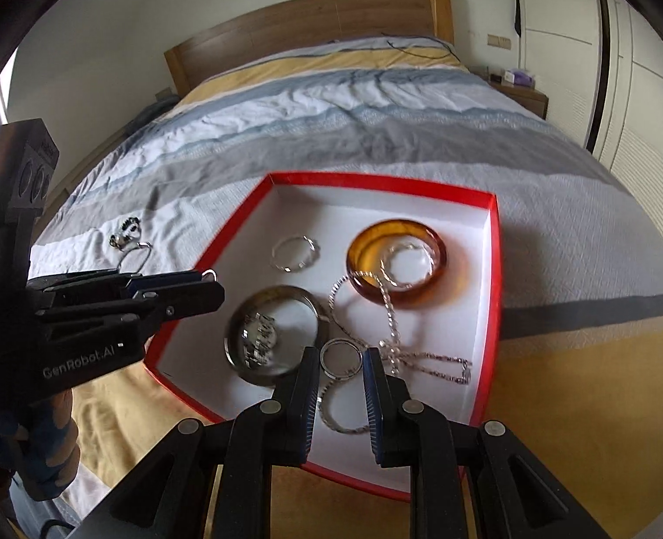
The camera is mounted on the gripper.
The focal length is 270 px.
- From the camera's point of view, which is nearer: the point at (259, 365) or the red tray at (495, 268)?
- The red tray at (495, 268).
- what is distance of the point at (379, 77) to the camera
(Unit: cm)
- Roughly 70.3 cm.
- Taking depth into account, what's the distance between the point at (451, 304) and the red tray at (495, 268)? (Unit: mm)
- Roughly 39 mm.
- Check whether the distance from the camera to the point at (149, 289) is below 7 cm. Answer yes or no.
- No.
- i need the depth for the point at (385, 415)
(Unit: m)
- Roughly 0.073 m.
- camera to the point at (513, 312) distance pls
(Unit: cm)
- Roughly 14.8 cm.
